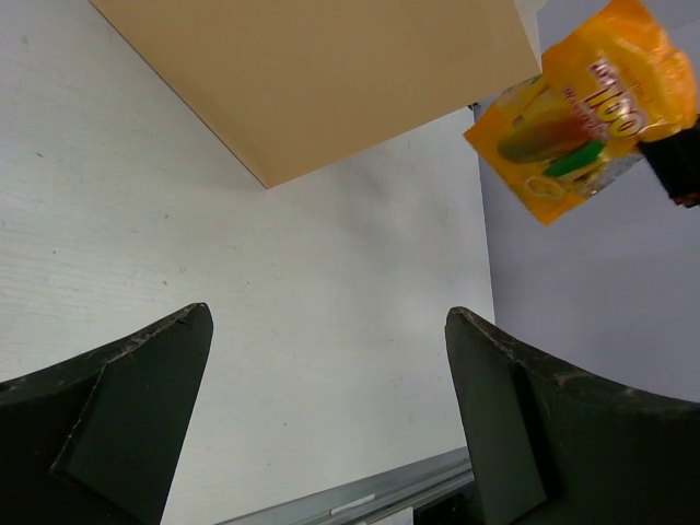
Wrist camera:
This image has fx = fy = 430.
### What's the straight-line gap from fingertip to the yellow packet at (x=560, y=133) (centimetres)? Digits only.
35.0

